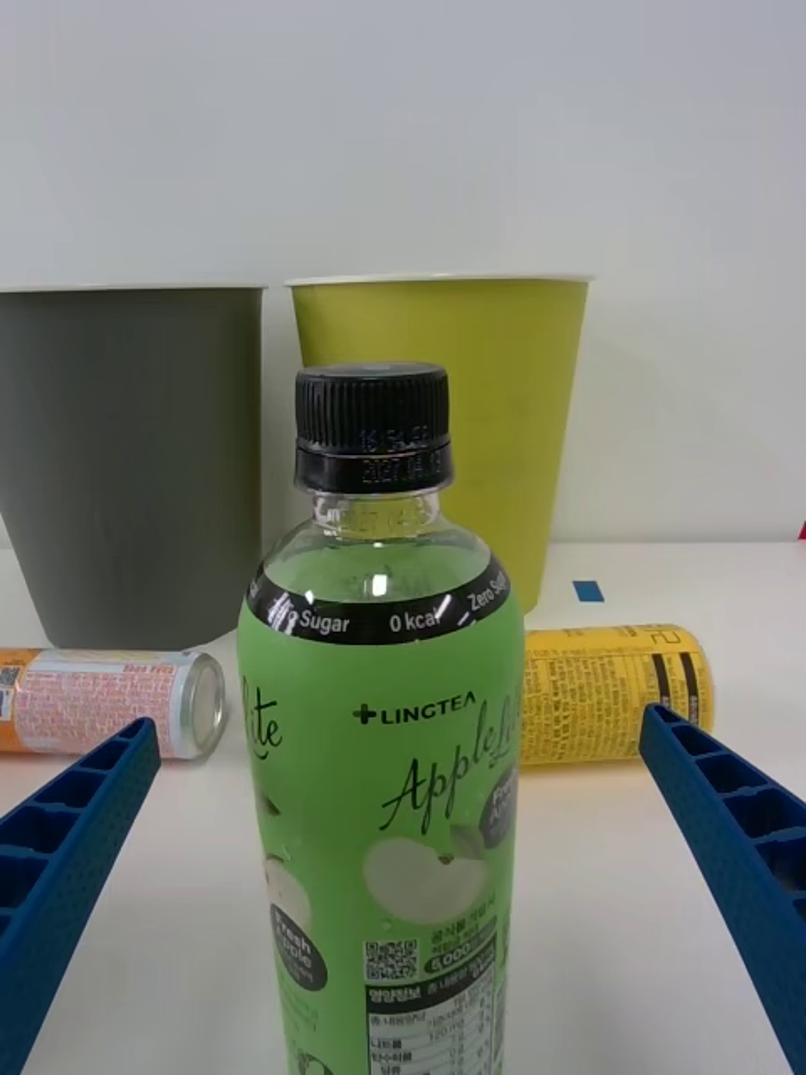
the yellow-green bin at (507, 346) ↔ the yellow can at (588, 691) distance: 19.5 cm.
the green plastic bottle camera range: 11.7 cm.
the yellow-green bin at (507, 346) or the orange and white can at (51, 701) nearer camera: The orange and white can.
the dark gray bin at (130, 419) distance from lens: 36.4 cm.
